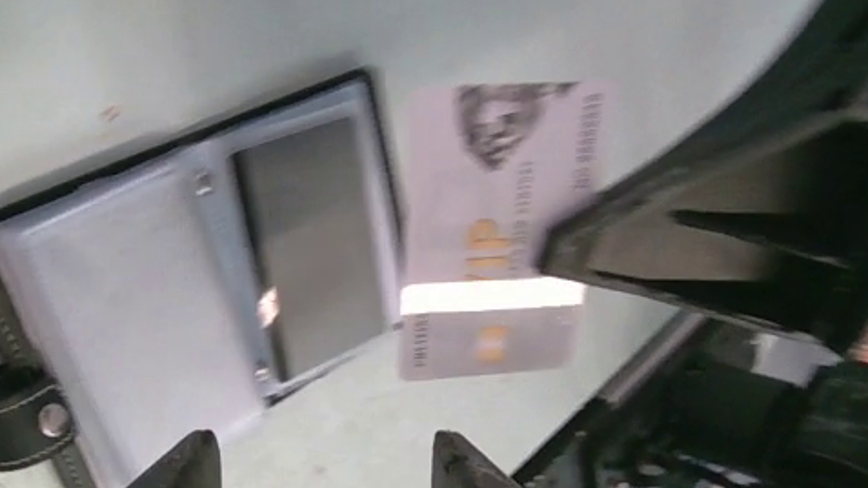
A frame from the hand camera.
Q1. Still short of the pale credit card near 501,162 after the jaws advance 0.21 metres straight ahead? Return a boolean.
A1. False

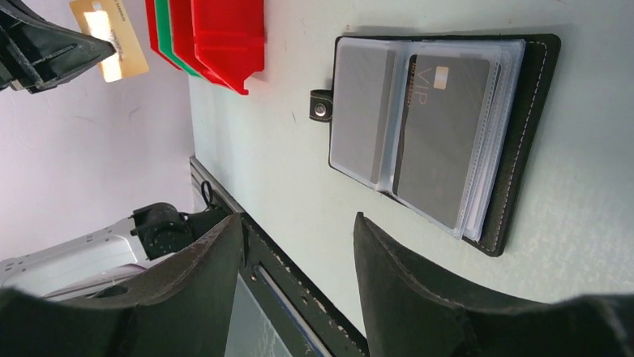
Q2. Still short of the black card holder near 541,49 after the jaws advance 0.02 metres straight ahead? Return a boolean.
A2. True

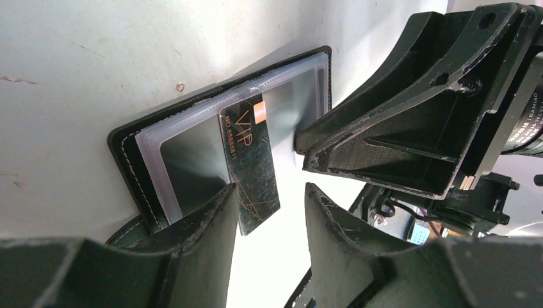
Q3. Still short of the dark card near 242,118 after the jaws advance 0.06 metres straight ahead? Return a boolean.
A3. False

